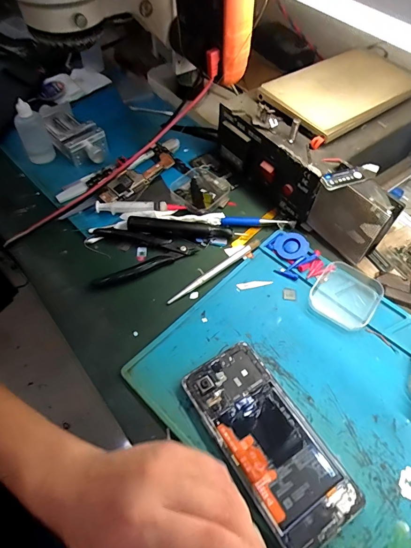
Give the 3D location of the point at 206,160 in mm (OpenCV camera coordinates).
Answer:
(1, -161, 513)

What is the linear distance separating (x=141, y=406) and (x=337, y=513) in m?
0.179

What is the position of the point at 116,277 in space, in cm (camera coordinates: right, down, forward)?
(-9.7, 0.4, 39.8)

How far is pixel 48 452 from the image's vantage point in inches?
10.68

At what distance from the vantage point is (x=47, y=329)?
117.1 centimetres

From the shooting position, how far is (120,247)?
43.3 centimetres

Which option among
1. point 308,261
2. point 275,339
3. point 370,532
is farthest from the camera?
point 308,261

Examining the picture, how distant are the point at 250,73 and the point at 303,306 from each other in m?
0.410

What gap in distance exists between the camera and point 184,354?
352 mm

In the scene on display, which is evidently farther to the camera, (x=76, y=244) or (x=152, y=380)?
(x=76, y=244)

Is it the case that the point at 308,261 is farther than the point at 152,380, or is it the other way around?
the point at 308,261

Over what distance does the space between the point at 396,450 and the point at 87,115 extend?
58.5cm

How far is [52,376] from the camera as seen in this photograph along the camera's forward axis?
1.165m

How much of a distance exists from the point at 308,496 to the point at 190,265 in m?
0.247

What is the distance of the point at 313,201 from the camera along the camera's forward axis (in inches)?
16.11

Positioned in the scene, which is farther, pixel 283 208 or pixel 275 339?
pixel 283 208

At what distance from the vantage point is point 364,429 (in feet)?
1.045

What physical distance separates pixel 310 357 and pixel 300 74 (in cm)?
34.8

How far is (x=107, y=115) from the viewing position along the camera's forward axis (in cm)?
58.7

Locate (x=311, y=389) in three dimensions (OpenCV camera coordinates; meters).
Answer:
(0.098, 0.108, 0.338)

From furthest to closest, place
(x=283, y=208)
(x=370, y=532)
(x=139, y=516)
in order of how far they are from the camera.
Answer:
(x=283, y=208) > (x=370, y=532) > (x=139, y=516)

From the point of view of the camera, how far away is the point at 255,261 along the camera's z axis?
16.43 inches

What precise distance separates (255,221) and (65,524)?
34.5 cm
